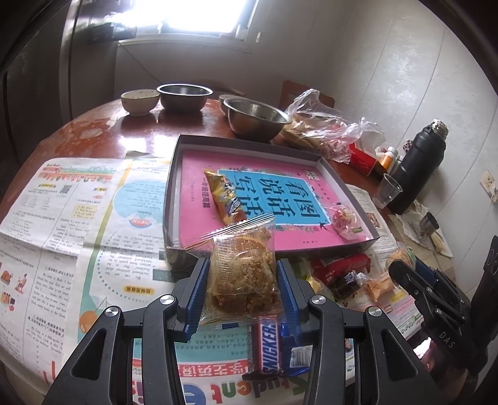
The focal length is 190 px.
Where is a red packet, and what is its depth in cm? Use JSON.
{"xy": [342, 267], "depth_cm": 21.0}
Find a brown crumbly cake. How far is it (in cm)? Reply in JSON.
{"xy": [243, 274], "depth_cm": 9.8}
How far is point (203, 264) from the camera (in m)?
0.106
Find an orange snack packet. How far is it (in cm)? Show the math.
Position in the image: (225, 196)
Endpoints: (212, 199), (235, 190)
Size in the image = √((235 − 212)² + (199 − 190)²) = 25 px
Actual size ≈ 3.0 cm
Depth = focal length × actual size ÷ size in the image = 190 × 3.0 ÷ 25 = 22.8 cm
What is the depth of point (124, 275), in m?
0.156
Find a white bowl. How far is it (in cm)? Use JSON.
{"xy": [140, 99], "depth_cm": 35.7}
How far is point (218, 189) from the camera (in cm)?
23.1
